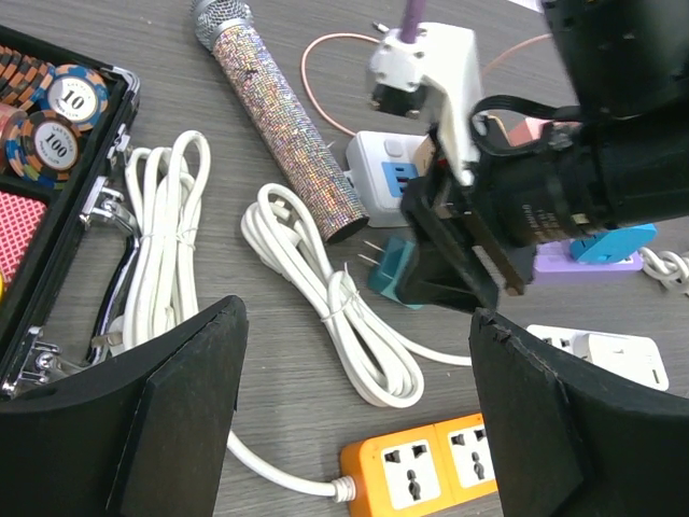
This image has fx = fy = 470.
The distance from the gripper fingertips to the plug at pixel (389, 266) is what, in cm? Digits only. 19.2
With respect to the gripper, is the white power strip at pixel (379, 151) located on the left or on the right? right
What's the along-axis gap between the gripper tips and the white power strip at pixel (379, 151), in cm? Digits only. 23.3
